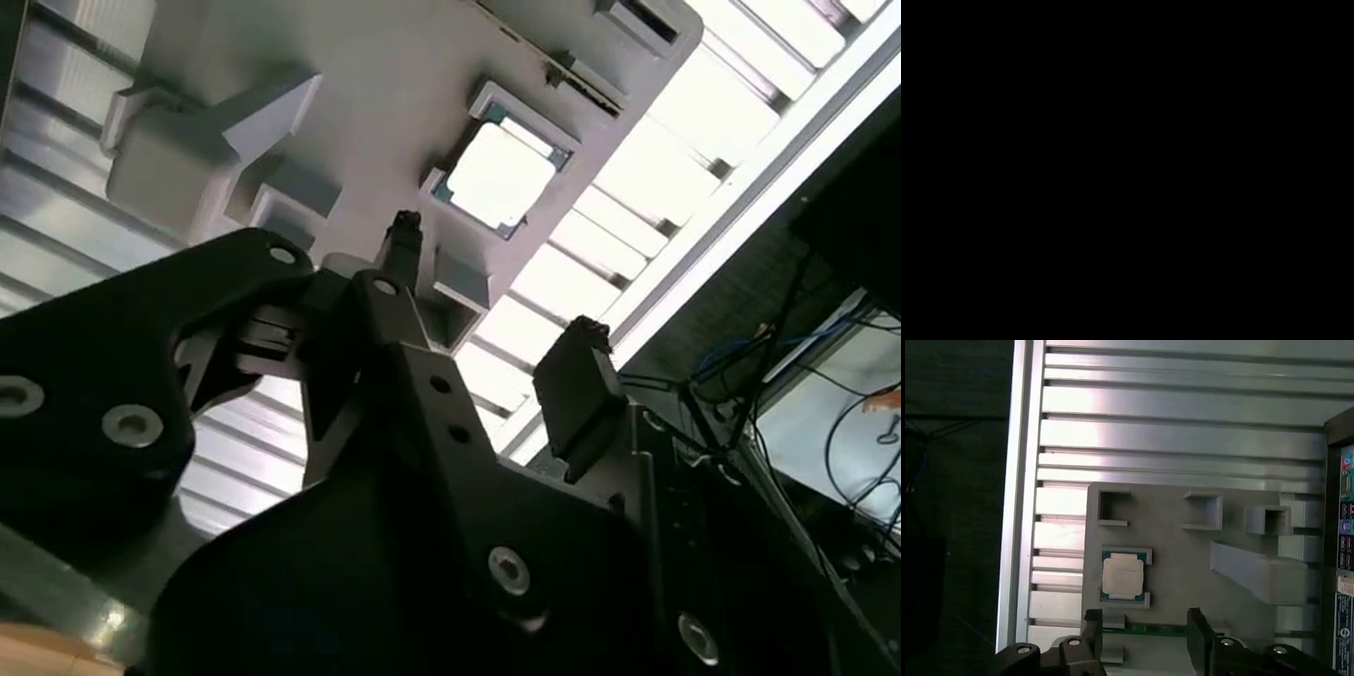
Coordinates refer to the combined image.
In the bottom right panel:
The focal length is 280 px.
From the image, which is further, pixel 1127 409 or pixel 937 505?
pixel 937 505

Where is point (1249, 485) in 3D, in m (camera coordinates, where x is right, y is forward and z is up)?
(0.140, 0.321, 0.029)

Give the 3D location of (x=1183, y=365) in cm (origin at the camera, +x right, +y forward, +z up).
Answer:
(6.6, 32.6, 17.2)

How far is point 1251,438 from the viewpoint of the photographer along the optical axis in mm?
323

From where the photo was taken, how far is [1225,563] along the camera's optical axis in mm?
269

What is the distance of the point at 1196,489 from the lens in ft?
1.041

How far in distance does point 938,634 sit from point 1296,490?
4.584ft

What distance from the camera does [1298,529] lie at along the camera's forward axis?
0.322 meters

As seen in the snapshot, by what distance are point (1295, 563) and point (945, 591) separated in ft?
4.426

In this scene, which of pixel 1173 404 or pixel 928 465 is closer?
pixel 1173 404

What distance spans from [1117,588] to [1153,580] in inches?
1.65

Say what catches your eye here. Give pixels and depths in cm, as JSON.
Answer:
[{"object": "cpu", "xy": [1123, 576], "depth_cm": 29.7}]

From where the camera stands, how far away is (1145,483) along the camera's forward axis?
0.322 meters

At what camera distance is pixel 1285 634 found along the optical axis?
31.7 centimetres

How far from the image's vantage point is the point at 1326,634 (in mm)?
302

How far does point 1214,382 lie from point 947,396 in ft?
4.280

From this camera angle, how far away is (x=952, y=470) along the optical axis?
1183 millimetres

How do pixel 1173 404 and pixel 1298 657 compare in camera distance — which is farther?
pixel 1173 404
